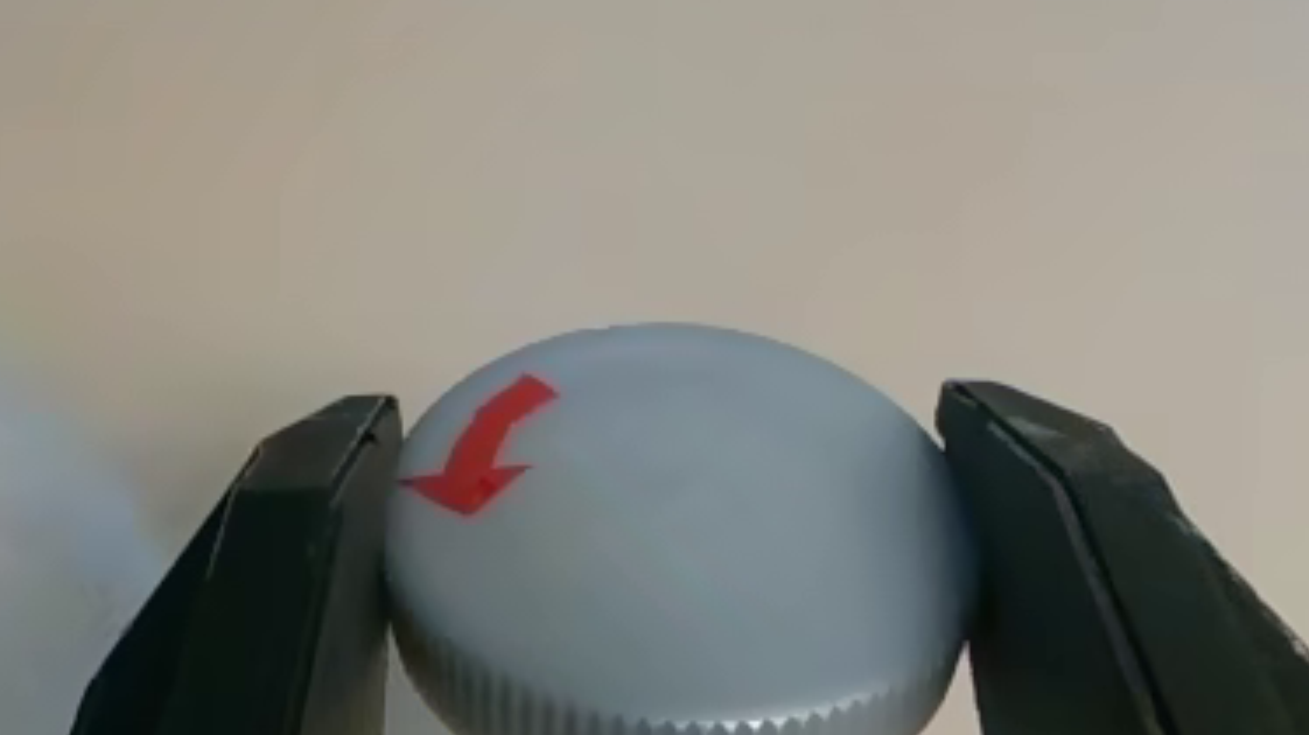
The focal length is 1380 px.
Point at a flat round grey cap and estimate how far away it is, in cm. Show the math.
Position in the image: (673, 558)
Opposite edges: (386, 568), (971, 568)
Size in pixels = 971 - 386 = 585 px
Physical size ≈ 4.8 cm
Distance = focal length · physical size / size in pixels = 1380 · 4.8 / 585 = 11.3 cm
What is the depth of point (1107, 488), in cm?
10.5
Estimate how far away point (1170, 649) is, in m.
0.087
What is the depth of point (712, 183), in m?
0.373
